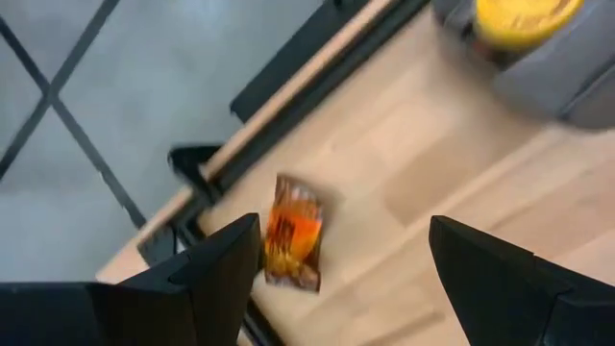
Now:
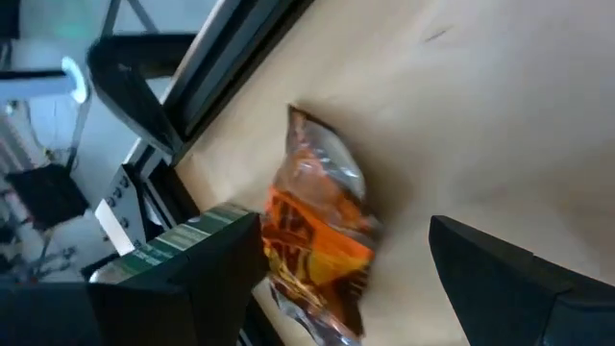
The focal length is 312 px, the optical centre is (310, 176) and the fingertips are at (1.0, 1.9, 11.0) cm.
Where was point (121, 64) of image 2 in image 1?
[186, 158]
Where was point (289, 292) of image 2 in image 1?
[278, 272]
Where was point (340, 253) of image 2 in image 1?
[307, 235]
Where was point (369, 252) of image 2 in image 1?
[320, 226]
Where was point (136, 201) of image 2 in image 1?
[172, 241]
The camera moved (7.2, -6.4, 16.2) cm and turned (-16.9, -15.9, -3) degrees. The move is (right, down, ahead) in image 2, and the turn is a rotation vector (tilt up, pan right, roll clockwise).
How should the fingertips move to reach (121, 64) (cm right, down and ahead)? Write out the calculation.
Match in image 1: (186, 158)
Lens distortion: small
Corrected for the turn = (186, 158) rotated by (16.9, 15.9, 3) degrees = (278, 61)
Shift in x = 278 - 121 = 157 px
Pixels from centre = 278 - 310 = -32 px
Depth = (focal length * move right - pixels from centre * move ahead) / shift = (312 * 7.2 - (-32) * 16.2) / 157 = (2246.4 - (-518.4)) / 157 = 2764.8 / 157 = 17.6 cm
Right of the camera ≈ -10.8 cm
Down from the camera ≈ -6.4 cm
From the fingertips = (right, down, depth) - fingertips = (-10.8, -6.4, 17.6) - (1.0, 1.9, 11.0) = (-11.8, -8.3, 6.6) cm
Is that point where the fingertips would close? no
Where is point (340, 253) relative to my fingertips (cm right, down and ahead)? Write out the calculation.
Match in image 1: (307, 235)
Lens distortion: small
Corrected for the turn = (307, 235) rotated by (16.9, 15.9, 3) degrees = (395, 144)
Shift in y = 144 - 253 = -109 px
Pixels from centre = 144 - 176 = -32 px
Depth = (focal length * move down - pixels from centre * move ahead) / shift = (312 * (-6.4) - (-32) * 16.2) / (-109) = (-1996.8 - (-518.4)) / (-109) = -1478.4 / (-109) = 13.6 cm
Right of the camera = (x - centre x) * depth / focal length = (340 - 310) * 13.6 / 312 = 1.3 cm
Down from the camera = (y - centre y) * depth / focal length = (253 - 176) * 13.6 / 312 = 3.4 cm
From the fingertips = (right, down, depth) - fingertips = (1.3, 3.4, 13.6) - (1.0, 1.9, 11.0) = (0.3, 1.5, 2.6) cm
Is that point where the fingertips would close? no
